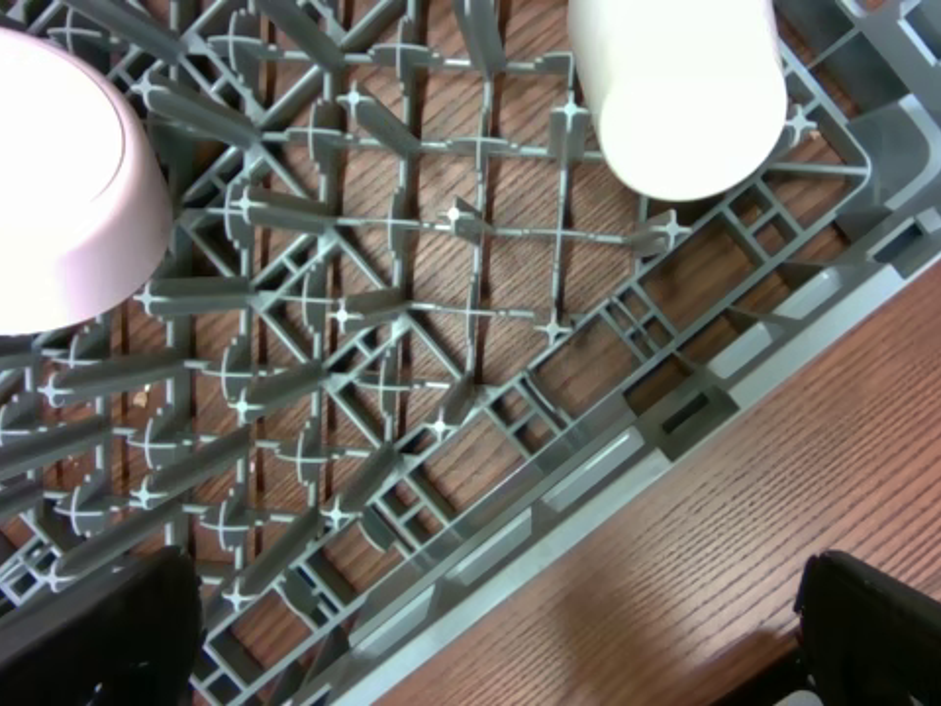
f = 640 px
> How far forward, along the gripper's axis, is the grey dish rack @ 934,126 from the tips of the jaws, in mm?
Around 176 millimeters
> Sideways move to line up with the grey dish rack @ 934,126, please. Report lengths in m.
Right by 0.159 meters
